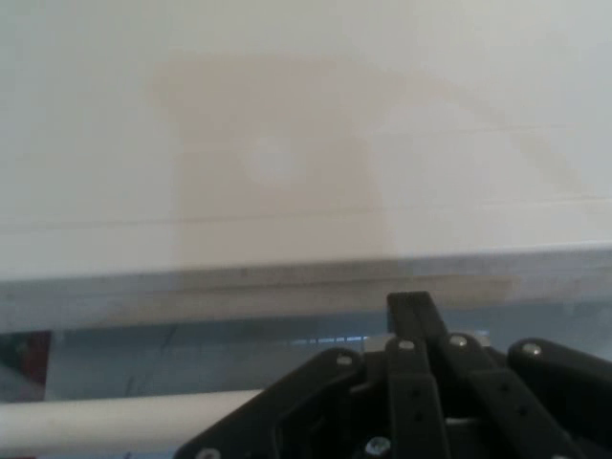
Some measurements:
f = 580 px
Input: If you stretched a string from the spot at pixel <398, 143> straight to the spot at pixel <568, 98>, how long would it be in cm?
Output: 7.9
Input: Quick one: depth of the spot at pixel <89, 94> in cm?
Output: 25.9
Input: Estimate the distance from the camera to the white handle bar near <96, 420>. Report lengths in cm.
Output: 20.5
